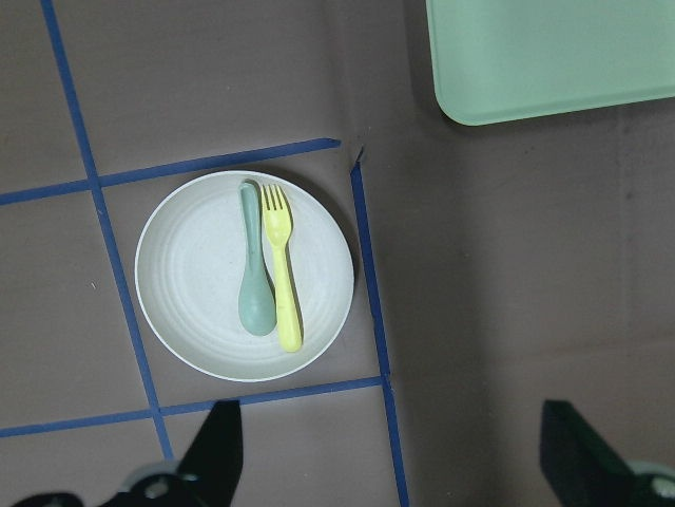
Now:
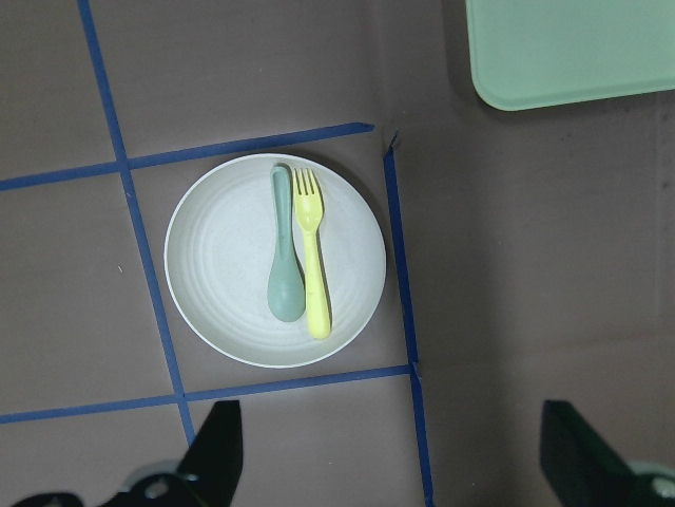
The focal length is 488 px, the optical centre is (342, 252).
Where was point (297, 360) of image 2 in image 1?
[270, 374]
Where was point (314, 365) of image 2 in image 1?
[287, 378]
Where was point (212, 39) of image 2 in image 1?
[179, 59]
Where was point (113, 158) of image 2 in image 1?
[84, 176]
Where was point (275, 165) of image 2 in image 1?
[243, 181]
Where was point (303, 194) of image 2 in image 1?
[271, 210]
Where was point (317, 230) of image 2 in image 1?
[287, 245]
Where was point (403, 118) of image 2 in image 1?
[369, 134]
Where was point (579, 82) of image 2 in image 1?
[541, 97]
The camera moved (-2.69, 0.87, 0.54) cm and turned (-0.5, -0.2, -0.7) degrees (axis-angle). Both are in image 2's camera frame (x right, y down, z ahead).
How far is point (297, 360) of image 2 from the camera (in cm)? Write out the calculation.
Same point in image 1: (270, 374)
Lens distortion: small
Corrected for the turn = (270, 374) rotated by (0.5, 0.2, 0.7) degrees = (270, 369)
Shift in x = 270 − 297 = -27 px
Pixels from centre = 270 − 342 = -72 px
Depth = (focal length × move right − pixels from centre × move ahead) / shift = (488 × (-2.69) − (-72) × 0.54) / (-27) = (-1312.72 − (-38.88)) / (-27) = -1273.84 / (-27) = 47.2 cm
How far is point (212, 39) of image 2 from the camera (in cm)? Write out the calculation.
Same point in image 1: (179, 59)
Lens distortion: small
Corrected for the turn = (179, 59) rotated by (0.5, 0.2, 0.7) degrees = (183, 52)
Shift in x = 183 − 212 = -29 px
Pixels from centre = 183 − 342 = -159 px
Depth = (focal length × move right − pixels from centre × move ahead) / shift = (488 × (-2.69) − (-159) × 0.54) / (-29) = (-1312.72 − (-85.86)) / (-29) = -1226.86 / (-29) = 42.3 cm
